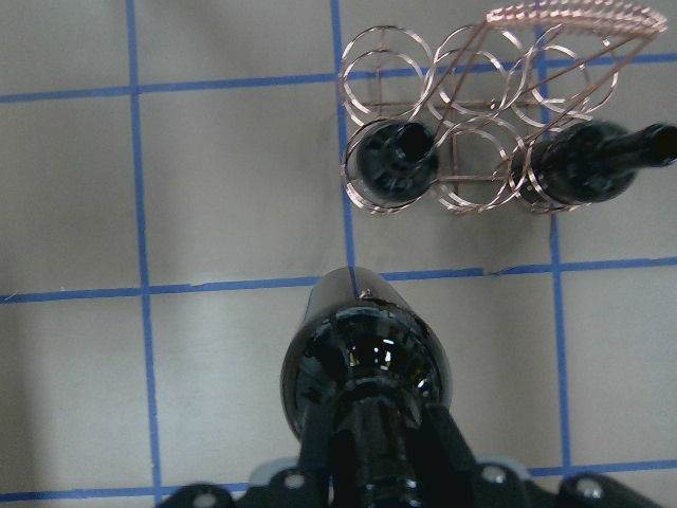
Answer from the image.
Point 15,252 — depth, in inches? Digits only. 22.8
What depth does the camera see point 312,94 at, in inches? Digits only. 22.5
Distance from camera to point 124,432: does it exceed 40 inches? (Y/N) N
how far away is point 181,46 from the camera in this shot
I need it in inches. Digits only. 22.6
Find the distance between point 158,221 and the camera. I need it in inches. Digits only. 22.7
